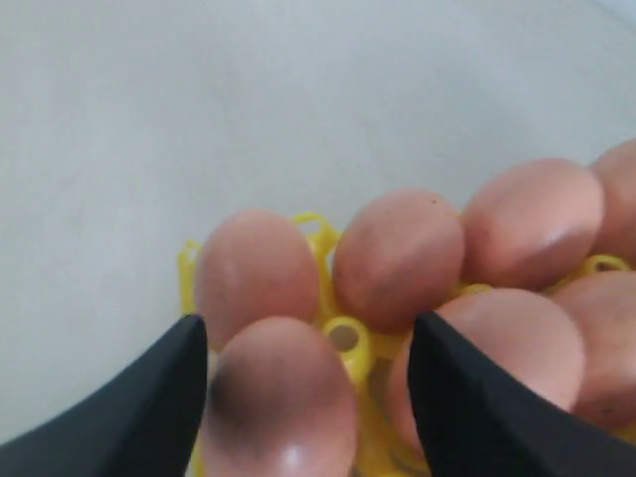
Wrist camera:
point (144, 141) camera range (cm) = 29
point (309, 98) depth estimate (cm) = 32
depth to point (398, 241) (cm) = 16
depth of point (467, 27) (cm) = 39
point (471, 51) or point (409, 289) farther away = point (471, 51)
sensor-to-point (452, 31) distance (cm) = 38
point (398, 241) → point (467, 27) length (cm) = 29
